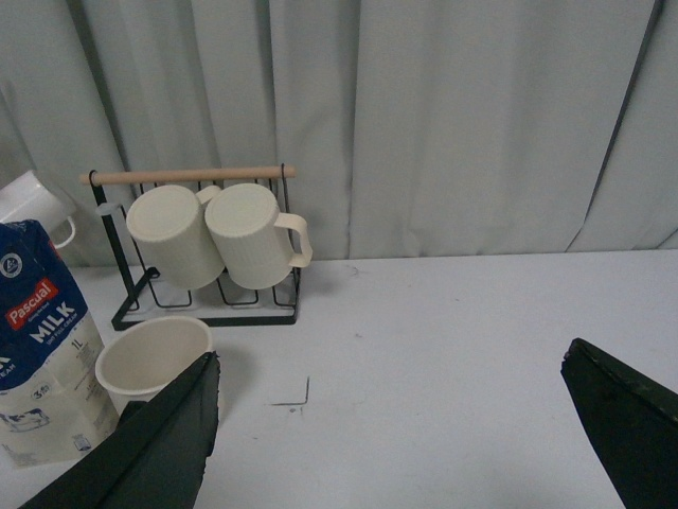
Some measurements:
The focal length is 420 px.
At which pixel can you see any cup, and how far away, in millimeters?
<154, 357>, 402 millimeters
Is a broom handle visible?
No.
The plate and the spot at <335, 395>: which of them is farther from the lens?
Plate not visible.
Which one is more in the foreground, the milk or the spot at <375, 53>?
The milk.
